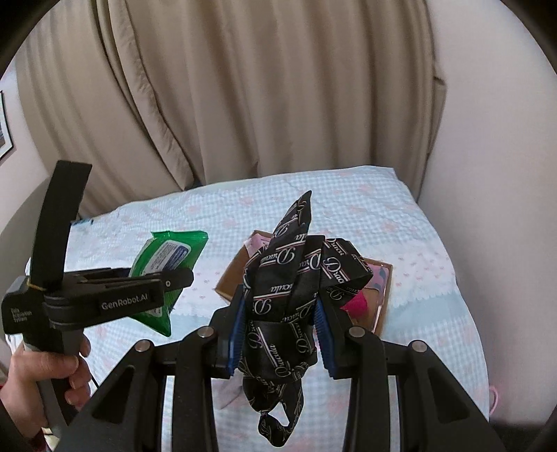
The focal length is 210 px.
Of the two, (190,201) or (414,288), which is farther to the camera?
(190,201)

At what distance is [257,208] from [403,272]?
1.528ft

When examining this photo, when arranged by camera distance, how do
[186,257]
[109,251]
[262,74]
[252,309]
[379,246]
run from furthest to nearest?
[109,251], [262,74], [379,246], [186,257], [252,309]

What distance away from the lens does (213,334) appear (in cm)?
7.2

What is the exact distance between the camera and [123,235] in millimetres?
753

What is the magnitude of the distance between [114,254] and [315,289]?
0.889 metres

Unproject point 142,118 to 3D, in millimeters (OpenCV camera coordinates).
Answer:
(-532, -471, 622)

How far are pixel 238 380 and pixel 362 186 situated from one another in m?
0.642

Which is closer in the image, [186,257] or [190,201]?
[186,257]

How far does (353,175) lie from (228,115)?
1.662ft

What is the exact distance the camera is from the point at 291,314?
99 mm

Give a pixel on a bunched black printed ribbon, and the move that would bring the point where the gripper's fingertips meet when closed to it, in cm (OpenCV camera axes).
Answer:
[292,278], offset (0.6, -1.8, -3.0)

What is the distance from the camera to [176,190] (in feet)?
2.987

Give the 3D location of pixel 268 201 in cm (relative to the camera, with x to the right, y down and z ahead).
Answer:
(-3.0, -11.8, 67.8)

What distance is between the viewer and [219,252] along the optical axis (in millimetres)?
599

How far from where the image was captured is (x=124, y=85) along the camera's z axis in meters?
0.528

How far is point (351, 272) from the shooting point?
4.48 inches

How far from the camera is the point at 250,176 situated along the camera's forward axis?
0.948m
